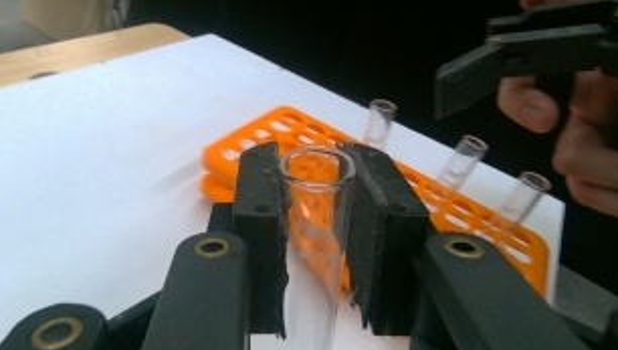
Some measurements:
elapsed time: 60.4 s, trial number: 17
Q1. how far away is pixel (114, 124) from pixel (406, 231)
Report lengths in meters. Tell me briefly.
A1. Around 0.370 meters, point to point.

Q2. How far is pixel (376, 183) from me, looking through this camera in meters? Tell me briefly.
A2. 0.091 meters.

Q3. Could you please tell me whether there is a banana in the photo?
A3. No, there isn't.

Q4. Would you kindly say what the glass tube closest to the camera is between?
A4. It is between the two black jaws of the gripper.

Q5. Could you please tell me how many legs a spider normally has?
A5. A spider normally has eight legs.

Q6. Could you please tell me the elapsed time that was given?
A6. The elapsed time given is 60.4 s.

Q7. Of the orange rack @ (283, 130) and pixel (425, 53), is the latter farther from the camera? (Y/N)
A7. Y

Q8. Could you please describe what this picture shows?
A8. A black gripper holds a clear glass tube in front of an orange rack with more tubes in it on a white surface, while a hand and another dark tool are visible at the upper right.

